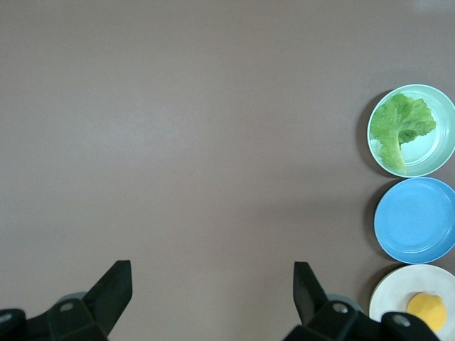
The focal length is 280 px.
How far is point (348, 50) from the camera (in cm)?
59.5
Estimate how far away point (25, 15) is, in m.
0.59
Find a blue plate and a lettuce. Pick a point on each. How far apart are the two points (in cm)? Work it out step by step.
Blue plate: at (414, 217), depth: about 62.4 cm
Lettuce: at (403, 118), depth: about 58.8 cm
Difference across the image: about 22.2 cm
Depth difference = 62.4 - 58.8 = 3.6 cm
Total distance = sqrt(difference across the image^2 + depth difference^2) = sqrt(22.2^2 + 3.6^2) = 22.5 cm
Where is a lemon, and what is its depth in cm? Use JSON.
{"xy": [427, 307], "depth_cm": 61.3}
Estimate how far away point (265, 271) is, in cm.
64.2
